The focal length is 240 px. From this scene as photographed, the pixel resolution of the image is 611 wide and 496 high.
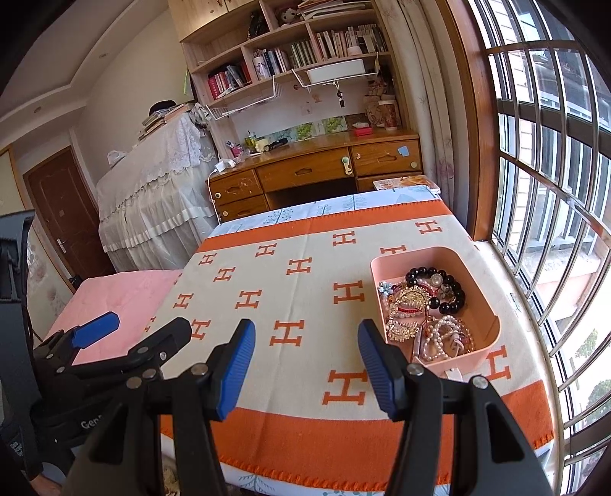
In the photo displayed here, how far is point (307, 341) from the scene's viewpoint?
0.980 feet

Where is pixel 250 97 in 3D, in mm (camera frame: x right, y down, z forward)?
(-387, -1150, 1286)

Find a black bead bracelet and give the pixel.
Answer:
[455, 286]

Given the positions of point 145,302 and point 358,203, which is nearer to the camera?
point 358,203

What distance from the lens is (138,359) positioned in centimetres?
8.8

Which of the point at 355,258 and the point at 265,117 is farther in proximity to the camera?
the point at 265,117

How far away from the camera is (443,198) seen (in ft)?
3.285

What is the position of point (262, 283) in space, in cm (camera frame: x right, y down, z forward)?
(-8.1, 3.8, 42.7)

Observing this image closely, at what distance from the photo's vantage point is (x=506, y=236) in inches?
25.57

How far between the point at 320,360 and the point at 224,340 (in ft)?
0.528

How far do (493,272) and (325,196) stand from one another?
1032mm

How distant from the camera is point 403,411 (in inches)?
2.45

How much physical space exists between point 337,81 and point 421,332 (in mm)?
1272

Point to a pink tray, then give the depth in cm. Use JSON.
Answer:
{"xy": [479, 355], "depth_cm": 16.8}

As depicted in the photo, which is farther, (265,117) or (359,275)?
(265,117)

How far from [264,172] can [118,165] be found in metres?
1.488

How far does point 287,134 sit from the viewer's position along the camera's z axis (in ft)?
4.857

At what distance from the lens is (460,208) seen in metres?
0.924

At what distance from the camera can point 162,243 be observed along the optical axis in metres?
1.487

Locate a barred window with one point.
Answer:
(553,190)
